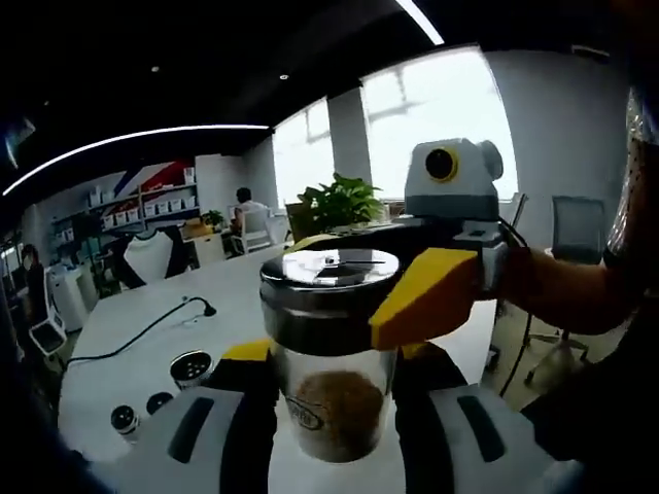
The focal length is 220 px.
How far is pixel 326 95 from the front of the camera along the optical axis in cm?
275.2

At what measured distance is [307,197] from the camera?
1.015m

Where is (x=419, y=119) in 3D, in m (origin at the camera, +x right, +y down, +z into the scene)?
(0.963, -1.455, 2.070)

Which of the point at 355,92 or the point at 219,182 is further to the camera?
the point at 219,182

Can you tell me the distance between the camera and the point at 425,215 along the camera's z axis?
0.528 feet

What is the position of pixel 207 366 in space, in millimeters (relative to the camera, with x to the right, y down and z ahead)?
(-129, 121, 164)

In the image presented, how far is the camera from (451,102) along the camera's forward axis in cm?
174.2

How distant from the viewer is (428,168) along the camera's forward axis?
0.148 metres

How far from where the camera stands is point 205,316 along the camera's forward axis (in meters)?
0.497

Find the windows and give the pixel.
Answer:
(432, 125)

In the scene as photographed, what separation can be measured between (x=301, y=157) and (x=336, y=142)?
92.2 cm

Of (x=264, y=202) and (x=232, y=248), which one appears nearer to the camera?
(x=232, y=248)

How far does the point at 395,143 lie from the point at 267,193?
3.183 meters

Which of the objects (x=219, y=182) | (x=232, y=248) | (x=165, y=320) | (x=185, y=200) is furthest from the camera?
(x=219, y=182)

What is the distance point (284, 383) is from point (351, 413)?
0.102 feet

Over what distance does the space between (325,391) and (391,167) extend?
2.724 meters

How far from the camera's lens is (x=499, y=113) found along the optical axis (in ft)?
4.664

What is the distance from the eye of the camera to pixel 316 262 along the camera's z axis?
82 mm
